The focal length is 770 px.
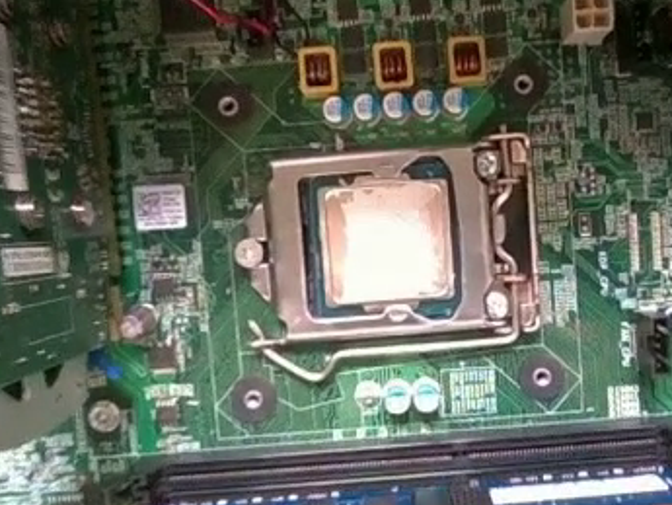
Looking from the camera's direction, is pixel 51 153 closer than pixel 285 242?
Yes

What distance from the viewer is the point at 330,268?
0.635 ft

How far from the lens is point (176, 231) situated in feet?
0.659

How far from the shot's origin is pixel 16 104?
0.154 m

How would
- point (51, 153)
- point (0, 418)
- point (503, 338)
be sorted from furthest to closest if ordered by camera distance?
point (503, 338)
point (51, 153)
point (0, 418)

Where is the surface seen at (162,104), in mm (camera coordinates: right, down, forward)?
(-44, -37, 200)

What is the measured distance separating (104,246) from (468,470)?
10.5 cm

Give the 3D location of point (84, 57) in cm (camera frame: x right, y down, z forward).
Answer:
(-6.1, -4.7, 19.2)

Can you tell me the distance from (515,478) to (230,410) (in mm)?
75

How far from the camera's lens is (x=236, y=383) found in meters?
0.200

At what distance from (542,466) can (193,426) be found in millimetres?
90

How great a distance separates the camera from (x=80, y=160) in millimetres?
181

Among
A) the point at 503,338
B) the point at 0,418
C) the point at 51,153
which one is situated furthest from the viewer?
the point at 503,338

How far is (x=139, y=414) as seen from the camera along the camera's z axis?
20.3cm

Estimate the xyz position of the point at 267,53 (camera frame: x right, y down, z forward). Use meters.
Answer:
(-0.017, -0.050, 0.198)

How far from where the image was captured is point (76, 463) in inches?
8.02

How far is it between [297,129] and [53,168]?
0.060 m

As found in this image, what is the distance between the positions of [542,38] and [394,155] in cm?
4.8

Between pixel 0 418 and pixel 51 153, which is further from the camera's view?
pixel 51 153

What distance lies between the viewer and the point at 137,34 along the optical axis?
200mm

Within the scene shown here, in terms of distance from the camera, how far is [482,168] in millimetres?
193

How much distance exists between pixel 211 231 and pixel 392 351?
0.056 meters
